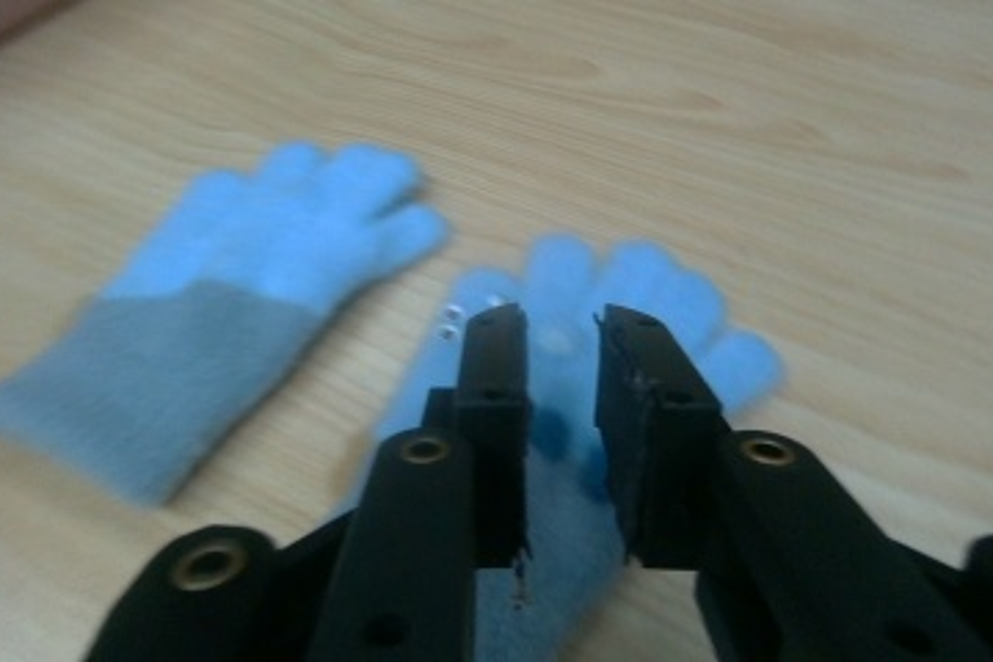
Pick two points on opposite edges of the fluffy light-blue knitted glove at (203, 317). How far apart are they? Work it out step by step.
Real span ≈ 12.7 cm
Endpoints: (54, 456), (383, 150)
Span in pixels = √((383 − 54)² + (456 − 150)²) = 449 px
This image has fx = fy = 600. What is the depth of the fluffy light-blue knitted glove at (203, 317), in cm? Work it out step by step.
Distance from the camera = focal length × real span ÷ span in pixels = 600 × 12.7 ÷ 449 = 17.0 cm
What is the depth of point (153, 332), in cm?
15.7
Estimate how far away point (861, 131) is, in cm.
21.7
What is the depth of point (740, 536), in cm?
6.2
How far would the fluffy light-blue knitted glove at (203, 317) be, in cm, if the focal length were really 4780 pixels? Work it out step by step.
Distance from the camera = focal length × real span ÷ span in pixels = 4780 × 12.7 ÷ 449 = 135.2 cm
